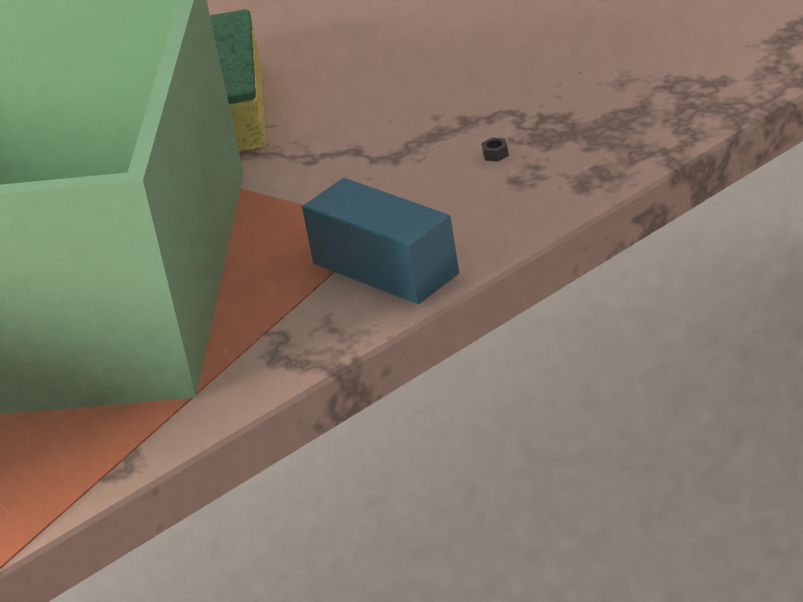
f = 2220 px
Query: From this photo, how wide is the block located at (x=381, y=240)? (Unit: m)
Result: 0.045
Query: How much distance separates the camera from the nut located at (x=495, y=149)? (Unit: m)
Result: 1.174
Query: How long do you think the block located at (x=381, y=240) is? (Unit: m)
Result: 0.082
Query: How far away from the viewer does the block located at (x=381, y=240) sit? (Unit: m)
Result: 1.067
